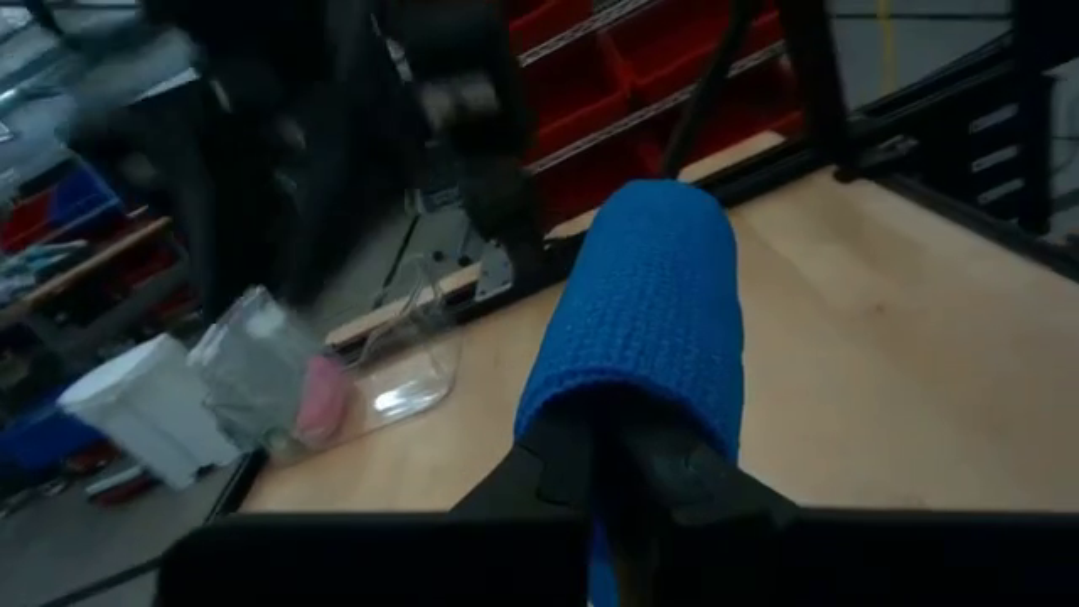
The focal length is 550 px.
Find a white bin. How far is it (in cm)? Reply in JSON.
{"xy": [137, 397], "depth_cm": 219.3}
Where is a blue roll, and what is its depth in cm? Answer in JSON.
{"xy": [646, 321], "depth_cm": 9.6}
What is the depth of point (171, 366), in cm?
229.7
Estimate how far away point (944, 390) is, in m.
0.318
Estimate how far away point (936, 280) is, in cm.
39.2
